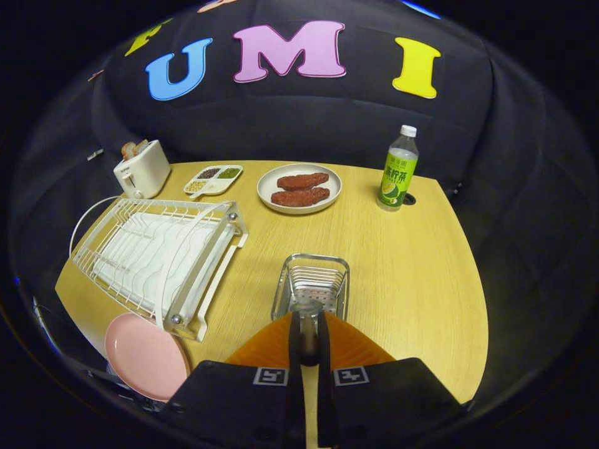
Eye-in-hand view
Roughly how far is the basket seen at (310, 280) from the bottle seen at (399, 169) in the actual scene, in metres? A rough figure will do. 0.29 m
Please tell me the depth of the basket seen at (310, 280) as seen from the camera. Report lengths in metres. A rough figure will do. 0.29 m
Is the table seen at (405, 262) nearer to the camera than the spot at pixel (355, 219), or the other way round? the table seen at (405, 262)
